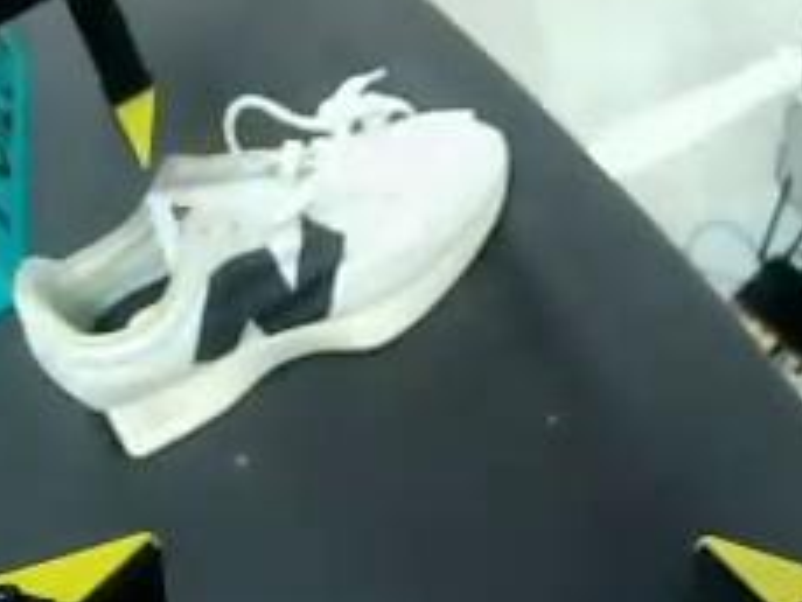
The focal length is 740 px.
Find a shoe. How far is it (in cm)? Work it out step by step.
Position in the image: (257, 264)
Edge pixels: (198, 157), (348, 352)
Apparent size = √((348 - 198)² + (352 - 157)²) = 246 px
Actual size ≈ 13.2 cm
Depth = focal length · actual size / apparent size = 740 · 13.2 / 246 = 39.7 cm
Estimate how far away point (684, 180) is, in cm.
143.4
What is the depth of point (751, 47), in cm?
165.1
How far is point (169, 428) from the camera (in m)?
0.393
